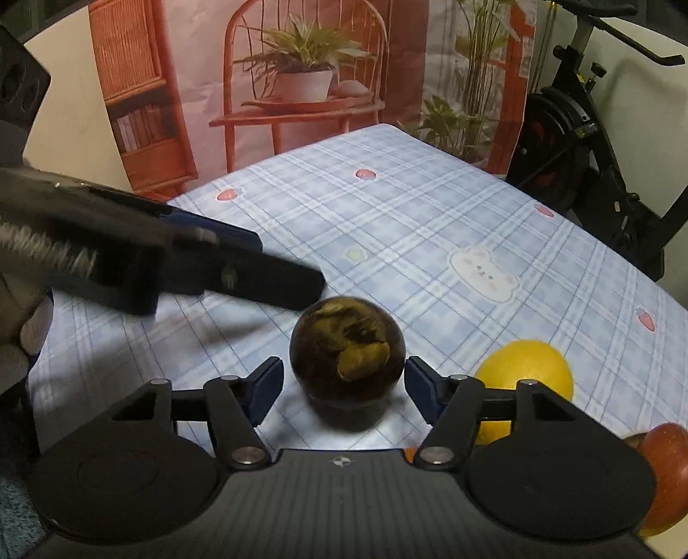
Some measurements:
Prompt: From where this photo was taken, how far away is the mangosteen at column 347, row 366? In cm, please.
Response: ~11.9 centimetres

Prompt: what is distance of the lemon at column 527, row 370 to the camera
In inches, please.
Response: ~4.9 inches

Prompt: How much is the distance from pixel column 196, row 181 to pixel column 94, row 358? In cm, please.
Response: ~72.4 centimetres

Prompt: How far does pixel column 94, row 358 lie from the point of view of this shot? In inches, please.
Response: ~7.3 inches

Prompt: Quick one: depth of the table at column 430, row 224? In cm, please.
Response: ~29.1 centimetres

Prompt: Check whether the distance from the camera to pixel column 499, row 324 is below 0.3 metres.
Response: yep

